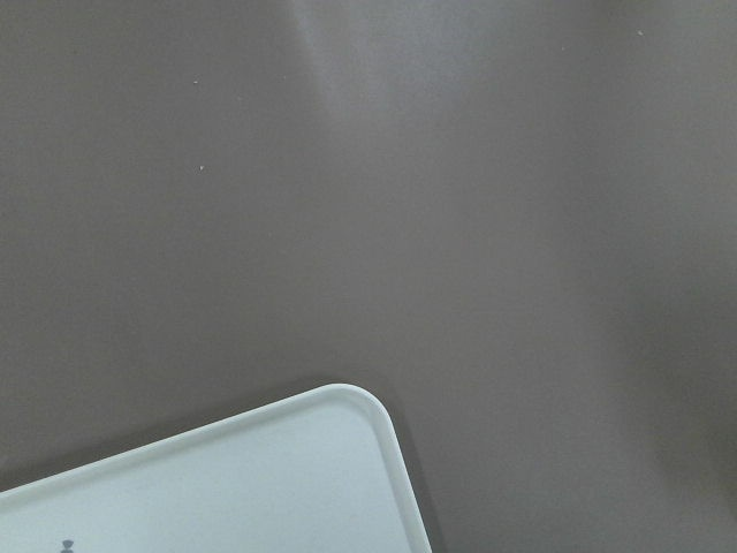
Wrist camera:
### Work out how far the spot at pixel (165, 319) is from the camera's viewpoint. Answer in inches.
12.6 inches.

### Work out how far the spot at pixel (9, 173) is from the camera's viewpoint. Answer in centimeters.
31.4 centimeters.

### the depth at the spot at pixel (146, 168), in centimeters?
33.1 centimeters.

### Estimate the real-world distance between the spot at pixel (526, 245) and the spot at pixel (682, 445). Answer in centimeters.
18.2 centimeters.

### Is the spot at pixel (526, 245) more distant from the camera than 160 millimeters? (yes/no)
Yes.

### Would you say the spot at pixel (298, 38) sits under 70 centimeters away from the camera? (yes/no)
Yes.

